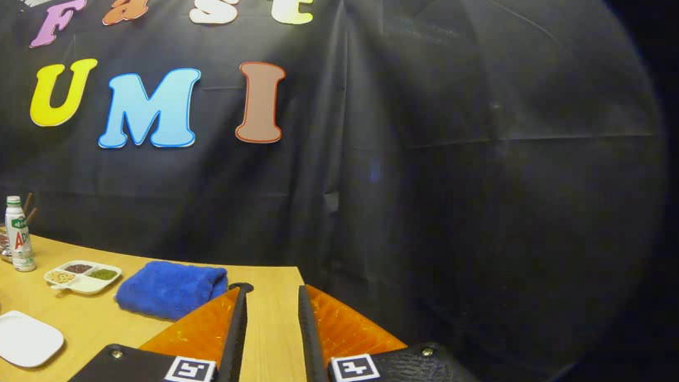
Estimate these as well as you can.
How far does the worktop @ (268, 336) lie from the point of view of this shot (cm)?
37.5 centimetres
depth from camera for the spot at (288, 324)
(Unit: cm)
42.3 centimetres
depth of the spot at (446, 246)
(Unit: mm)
515 millimetres
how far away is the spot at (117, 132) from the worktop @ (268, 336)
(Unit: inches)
34.0 inches
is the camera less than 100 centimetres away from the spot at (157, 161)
yes
